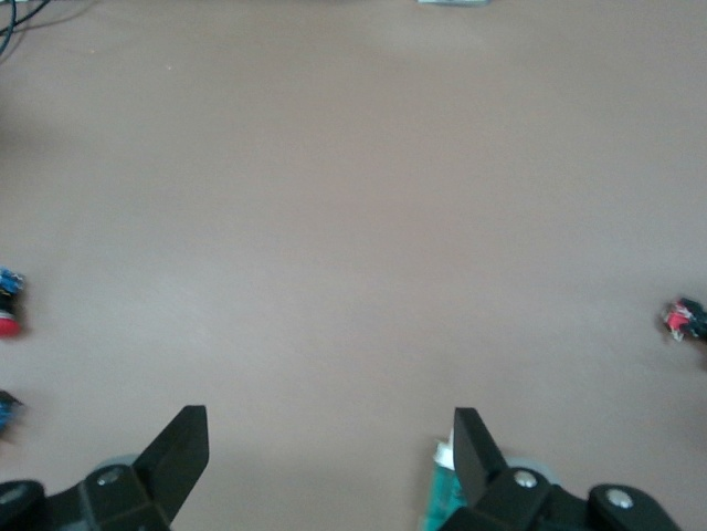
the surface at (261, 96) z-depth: 51.5 cm.
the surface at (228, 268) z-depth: 45.3 cm.
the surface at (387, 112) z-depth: 47.6 cm.
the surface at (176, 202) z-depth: 49.1 cm.
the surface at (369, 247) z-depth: 43.1 cm.
